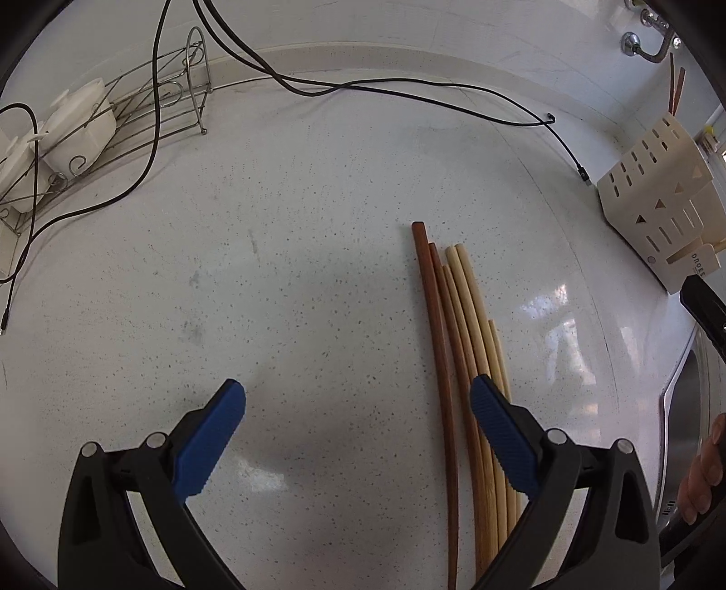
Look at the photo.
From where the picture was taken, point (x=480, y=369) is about 15cm away.
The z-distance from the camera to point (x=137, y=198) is 16cm.
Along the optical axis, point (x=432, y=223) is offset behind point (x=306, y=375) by 4cm.
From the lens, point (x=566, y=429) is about 15cm away.
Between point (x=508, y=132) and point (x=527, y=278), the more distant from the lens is point (x=508, y=132).
